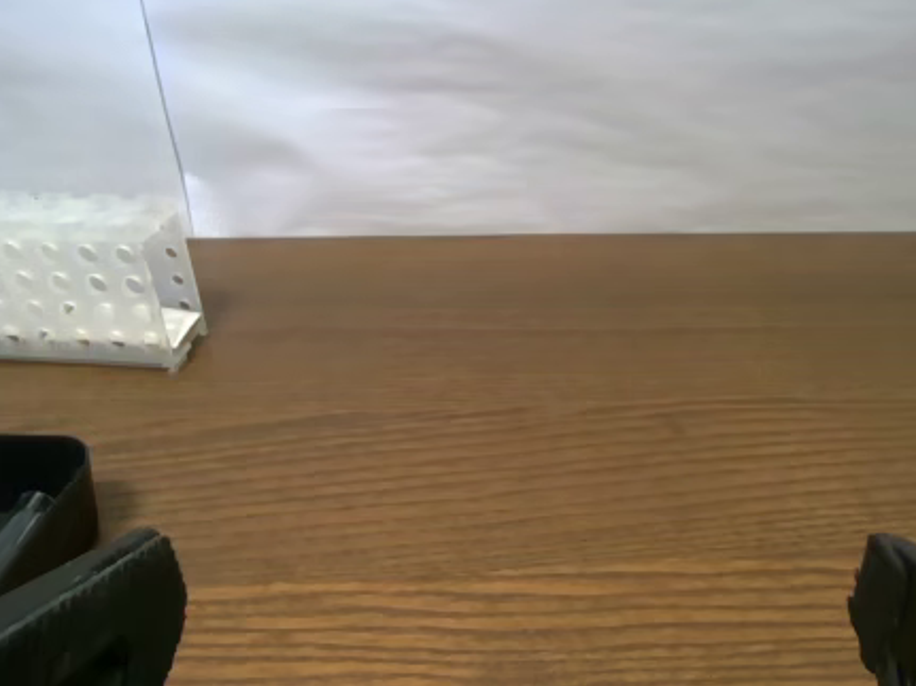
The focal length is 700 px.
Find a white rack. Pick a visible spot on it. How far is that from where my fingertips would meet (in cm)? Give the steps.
Where the fingertips would meet: pixel (517, 575), depth ≈ 9.9 cm
White rack: pixel (11, 277), depth ≈ 42.0 cm
Forward = object depth - fingertip depth = 42.0 - 9.9 = 32.1 cm
Right of the fingertips ≈ -30.6 cm
Down from the fingertips ≈ -8.2 cm
Distance = sqrt(forward^2 + right^2 + down^2) = sqrt(32.1^2 + (-30.6)^2 + (-8.2)^2) = 45.1 cm
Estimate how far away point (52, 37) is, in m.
0.52
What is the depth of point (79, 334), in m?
0.44
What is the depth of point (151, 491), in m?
0.35
